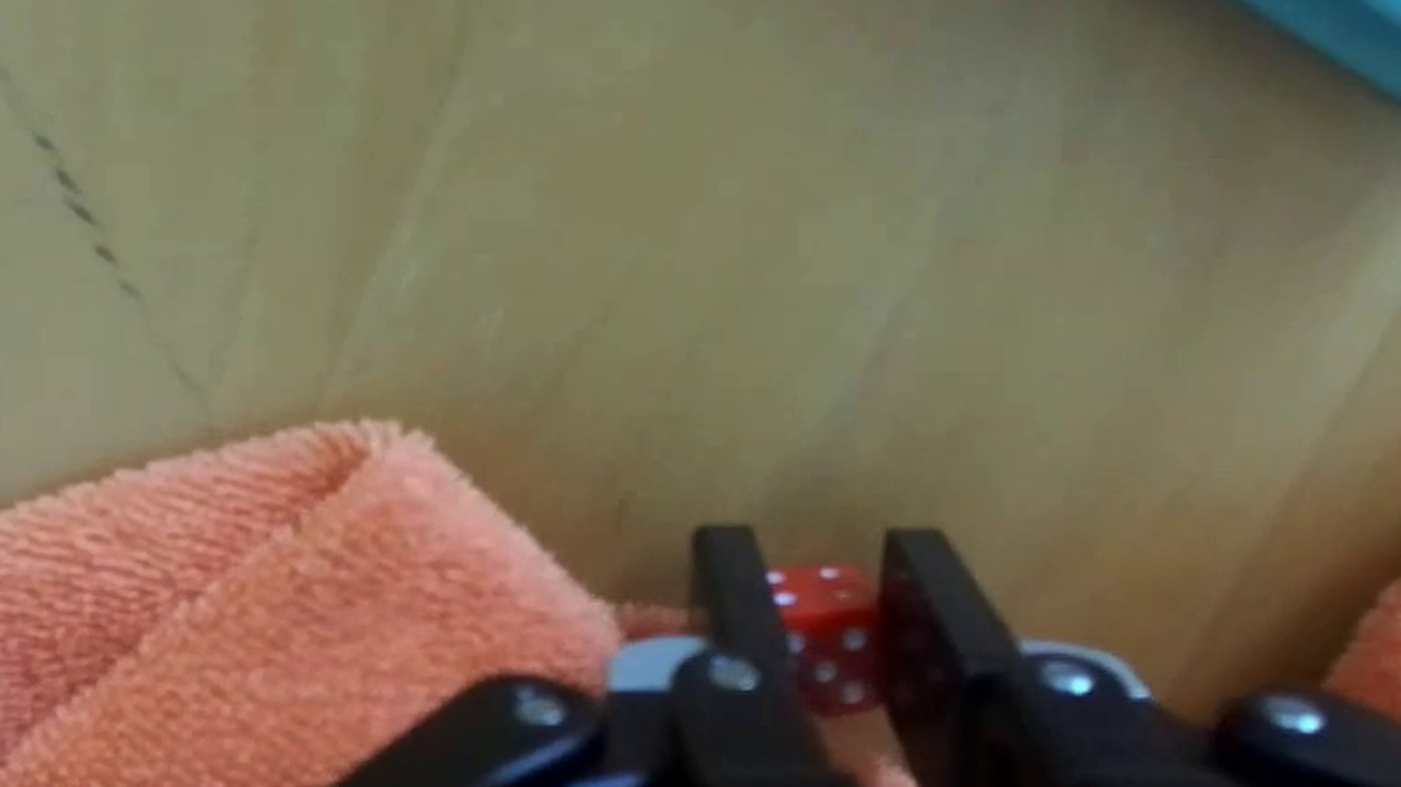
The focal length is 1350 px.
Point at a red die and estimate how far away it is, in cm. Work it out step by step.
Pixel: (830, 644)
Endpoints: (819, 566), (837, 714)
Apparent size = sqrt((837 - 819)^2 + (714 - 566)^2) = 149 px
Actual size: about 1.9 cm
Depth = focal length * actual size / apparent size = 1350 * 1.9 / 149 = 17.2 cm
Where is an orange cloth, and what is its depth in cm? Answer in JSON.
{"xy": [266, 644], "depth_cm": 16.1}
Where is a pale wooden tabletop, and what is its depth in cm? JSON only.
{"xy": [489, 216], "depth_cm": 16.4}
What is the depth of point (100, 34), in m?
0.155
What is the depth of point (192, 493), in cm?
16.6
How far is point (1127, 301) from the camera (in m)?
0.173
